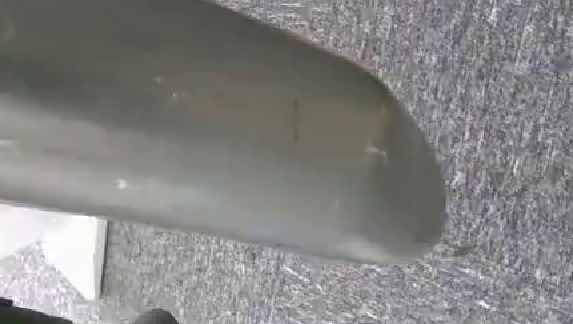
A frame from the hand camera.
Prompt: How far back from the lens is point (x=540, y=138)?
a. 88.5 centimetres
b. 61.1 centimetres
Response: b

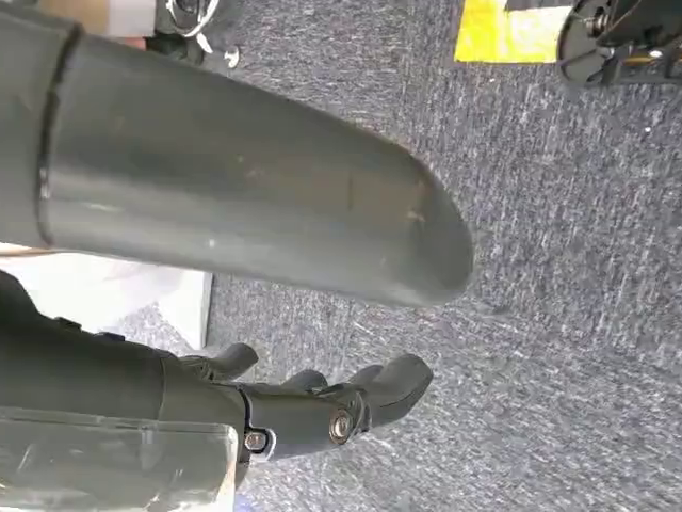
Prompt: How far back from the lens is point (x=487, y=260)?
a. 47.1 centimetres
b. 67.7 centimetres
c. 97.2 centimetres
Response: b

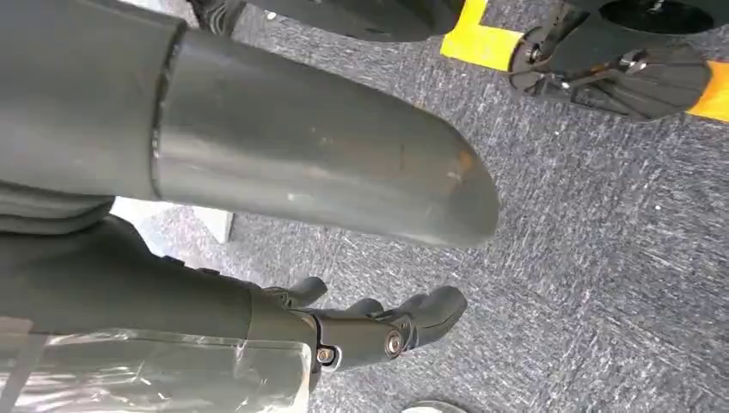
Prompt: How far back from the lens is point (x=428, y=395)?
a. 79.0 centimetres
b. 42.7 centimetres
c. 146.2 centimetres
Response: a

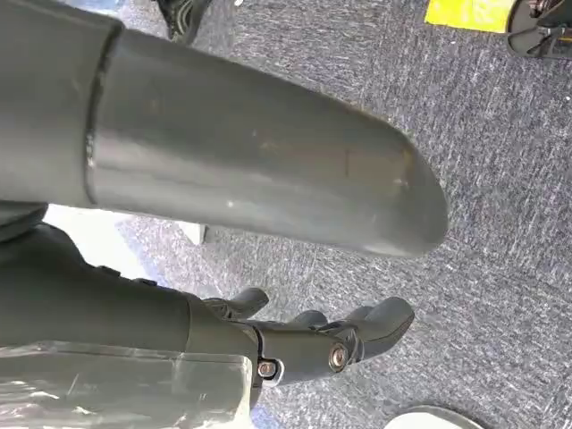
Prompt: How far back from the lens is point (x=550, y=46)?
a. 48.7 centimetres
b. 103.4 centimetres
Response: a

